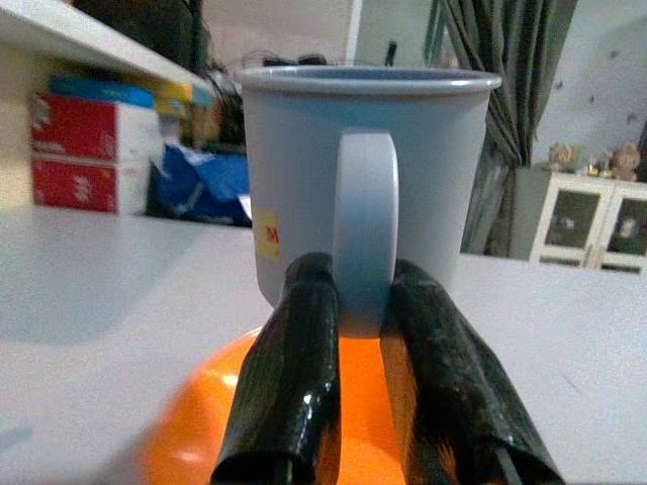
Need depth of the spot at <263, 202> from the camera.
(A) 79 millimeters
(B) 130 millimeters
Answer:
B
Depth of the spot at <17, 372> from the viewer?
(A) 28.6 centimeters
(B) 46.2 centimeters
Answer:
A
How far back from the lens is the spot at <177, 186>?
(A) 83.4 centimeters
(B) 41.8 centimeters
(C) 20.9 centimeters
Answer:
A
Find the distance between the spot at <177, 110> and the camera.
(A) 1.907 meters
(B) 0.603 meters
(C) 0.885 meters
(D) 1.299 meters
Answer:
C
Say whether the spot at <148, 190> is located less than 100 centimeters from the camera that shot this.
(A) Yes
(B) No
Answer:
A
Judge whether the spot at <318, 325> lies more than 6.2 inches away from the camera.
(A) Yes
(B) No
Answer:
B
